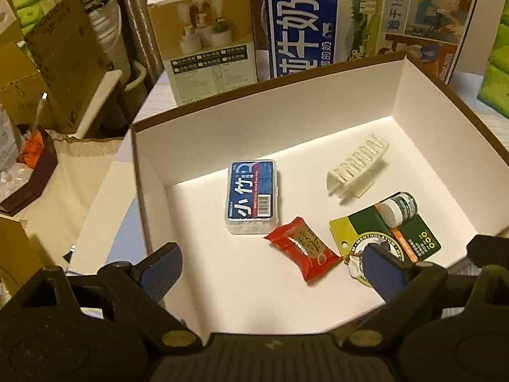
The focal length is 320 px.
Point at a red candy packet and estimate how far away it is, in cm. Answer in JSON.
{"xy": [294, 238], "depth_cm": 31.8}
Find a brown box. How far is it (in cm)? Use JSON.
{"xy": [68, 70], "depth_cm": 89.5}
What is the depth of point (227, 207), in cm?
34.3
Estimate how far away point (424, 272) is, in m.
0.087
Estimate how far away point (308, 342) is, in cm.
6.0
